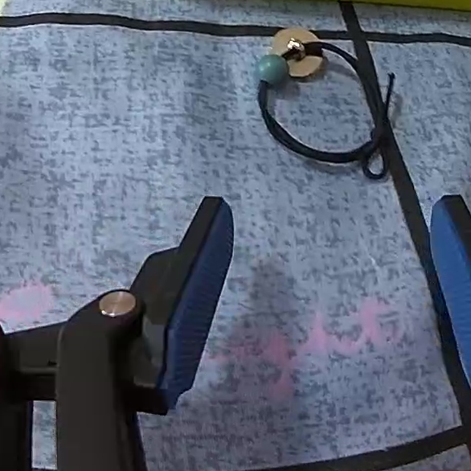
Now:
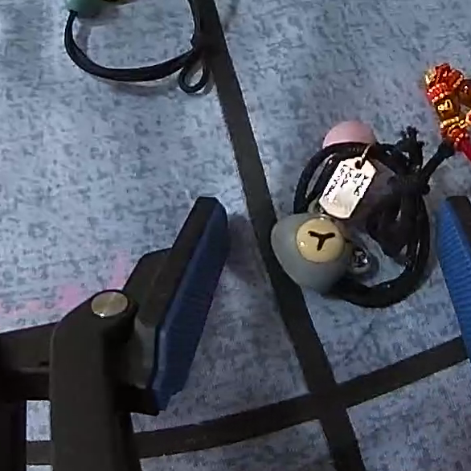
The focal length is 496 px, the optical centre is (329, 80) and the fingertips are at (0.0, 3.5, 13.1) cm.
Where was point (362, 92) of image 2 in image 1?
out of view
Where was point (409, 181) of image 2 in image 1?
out of view
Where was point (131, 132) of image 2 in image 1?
[324, 206]
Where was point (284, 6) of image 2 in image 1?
[440, 114]
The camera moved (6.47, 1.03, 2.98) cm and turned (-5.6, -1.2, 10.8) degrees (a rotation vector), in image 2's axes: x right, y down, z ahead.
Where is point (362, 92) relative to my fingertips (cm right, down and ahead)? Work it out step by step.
In image 1: out of view, so can't triangulate
Depth by eye ≈ 15.4 cm
Right of the camera = (x - centre x) · depth / focal length = (362 - 329) · 15.4 / 496 = 1.0 cm
Down from the camera = (y - centre y) · depth / focal length = (92 - 80) · 15.4 / 496 = 0.4 cm
From the fingertips = (right, down, depth) - fingertips = (1.0, 0.4, 15.4) - (0.0, 3.5, 13.1) = (1.0, -3.1, 2.3) cm
Would the fingertips close on that exact spot? no
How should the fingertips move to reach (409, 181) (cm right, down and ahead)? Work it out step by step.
In image 1: out of view, so can't triangulate
Depth by eye ≈ 12.3 cm
Right of the camera = (x - centre x) · depth / focal length = (409 - 329) · 12.3 / 496 = 2.0 cm
Down from the camera = (y - centre y) · depth / focal length = (181 - 80) · 12.3 / 496 = 2.5 cm
From the fingertips = (right, down, depth) - fingertips = (2.0, 2.5, 12.3) - (0.0, 3.5, 13.1) = (2.0, -1.0, -0.8) cm
Would the fingertips close on that exact spot? maybe
